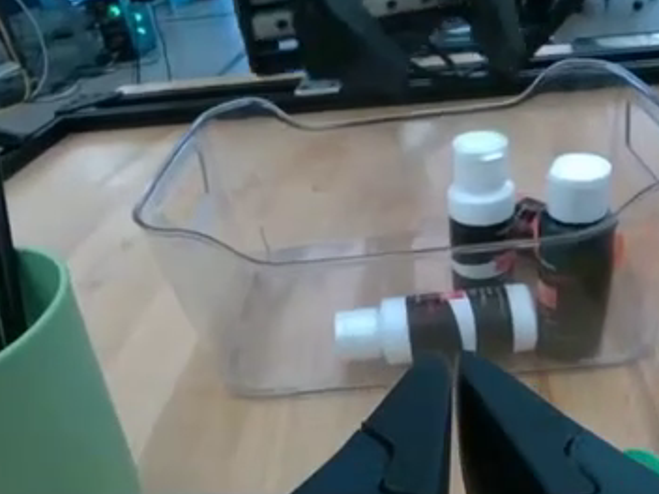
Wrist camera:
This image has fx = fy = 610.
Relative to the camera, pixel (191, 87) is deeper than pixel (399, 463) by 69.6 cm.
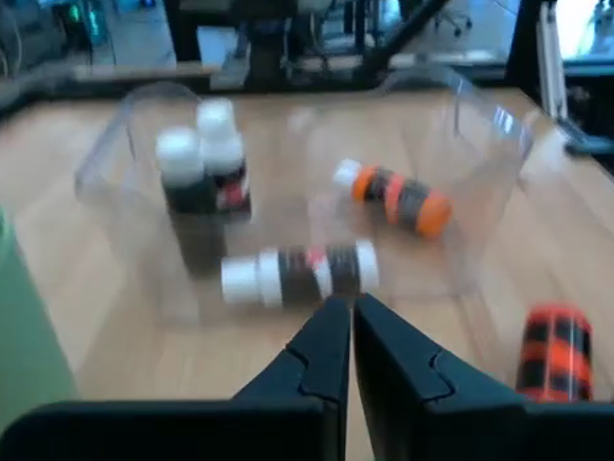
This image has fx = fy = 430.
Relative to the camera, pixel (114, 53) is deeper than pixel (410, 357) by 370.7 cm.
